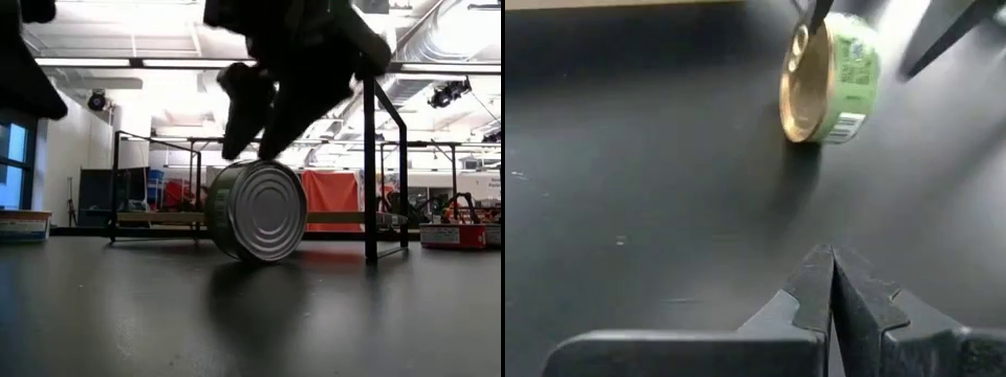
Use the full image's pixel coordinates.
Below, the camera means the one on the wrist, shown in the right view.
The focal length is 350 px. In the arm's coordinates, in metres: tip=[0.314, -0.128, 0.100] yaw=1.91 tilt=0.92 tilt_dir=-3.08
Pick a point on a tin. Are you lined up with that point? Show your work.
Tin: at (826, 78)
Going straight down, the gripper lands at: (759, 323)
Error right in the image ~ 0.018 m
Error up in the image ~ 0.127 m
Image right, in the arm's axes = (cos(yaw), sin(yaw)) = (cos(1.91), sin(1.91)) = (-0.333, 0.943)
Image up, in the arm's axes = (-sin(yaw), cos(yaw)) = (-0.943, -0.333)
Move = error right * image right + error up * image up = 0.018 * (-0.333, 0.943) + 0.127 * (-0.943, -0.333) = (-0.126, -0.025) m
New position = tip + move = (0.314, -0.128) + (-0.126, -0.025) = (0.188, -0.153) m
Distance to move = sqrt((-0.126)**2 + (-0.025)**2) = 0.128 m
Lined up (within 0.02 m)? 0.128 >= 0.02, so no
